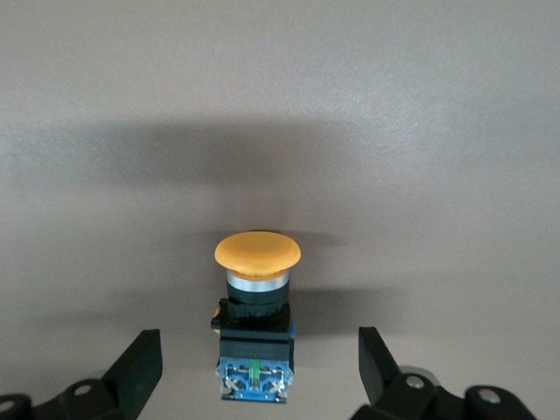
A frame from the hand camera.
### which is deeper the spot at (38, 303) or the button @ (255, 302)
the spot at (38, 303)

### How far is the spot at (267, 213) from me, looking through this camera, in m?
roughly 0.171 m

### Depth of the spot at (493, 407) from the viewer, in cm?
roughly 9.1 cm

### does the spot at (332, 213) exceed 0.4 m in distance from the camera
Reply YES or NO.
NO

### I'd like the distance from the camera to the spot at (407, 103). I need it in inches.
roughly 6.2 in

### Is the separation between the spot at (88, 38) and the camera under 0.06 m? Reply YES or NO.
NO

